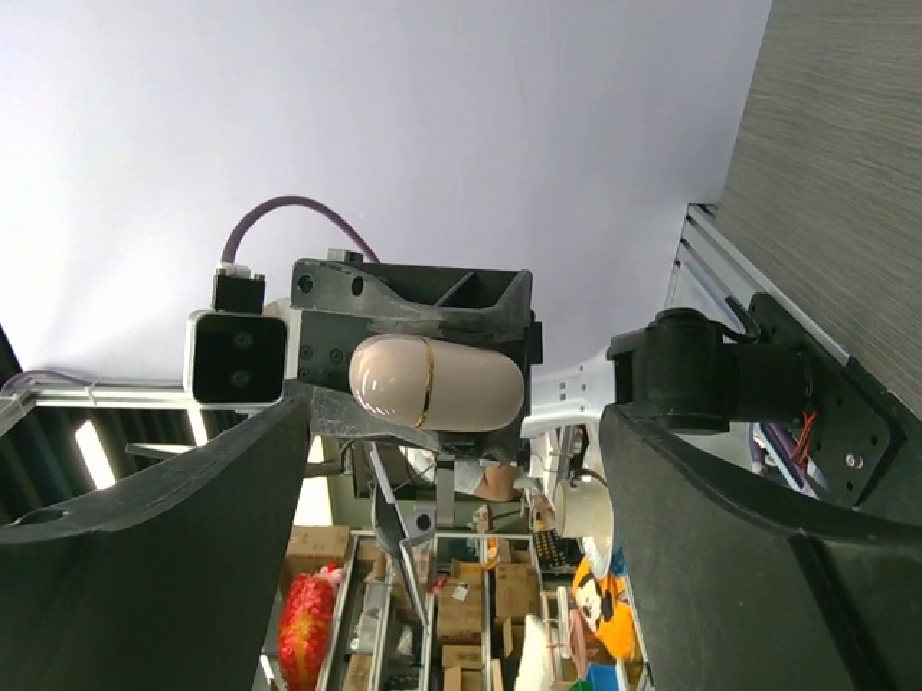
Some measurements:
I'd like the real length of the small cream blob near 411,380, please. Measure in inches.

1.8 inches

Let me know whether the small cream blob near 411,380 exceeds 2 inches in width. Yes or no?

no

